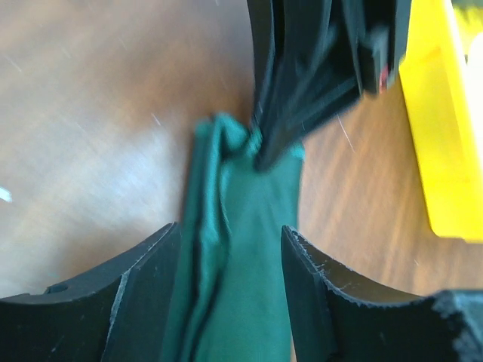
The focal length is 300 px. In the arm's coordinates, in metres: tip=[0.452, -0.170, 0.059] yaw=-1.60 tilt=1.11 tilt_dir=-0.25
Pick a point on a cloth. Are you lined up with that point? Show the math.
Cloth: at (229, 316)
Going straight down, the gripper lands at: (210, 234)
Error right in the image ≈ 0.013 m
Error up in the image ≈ -0.048 m
Image right, in the arm's axes = (cos(yaw), sin(yaw)) = (cos(-1.60), sin(-1.60)) = (-0.029, -1.000)
Image up, in the arm's axes = (-sin(yaw), cos(yaw)) = (1.000, -0.029)
Move = error right × image right + error up × image up = 0.013 × (-0.029, -1.000) + (-0.048) × (1.000, -0.029) = (-0.048, -0.012) m
Goal = tip + move = (0.452, -0.170) + (-0.048, -0.012) = (0.404, -0.182) m
Distance to move = √((-0.048)² + (-0.012)²) = 0.049 m
Lined up (within 0.02 m)? 0.049 ≥ 0.02, so no
